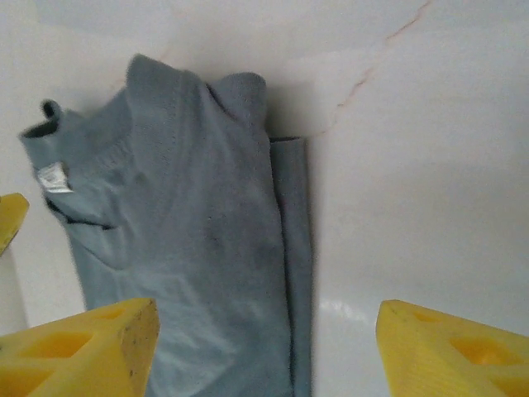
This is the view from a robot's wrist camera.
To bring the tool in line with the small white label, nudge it left.
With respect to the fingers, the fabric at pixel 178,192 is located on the left.
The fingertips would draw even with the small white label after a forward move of 10.5 centimeters.
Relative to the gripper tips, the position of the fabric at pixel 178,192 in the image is higher.
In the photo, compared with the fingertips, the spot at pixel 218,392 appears lower.
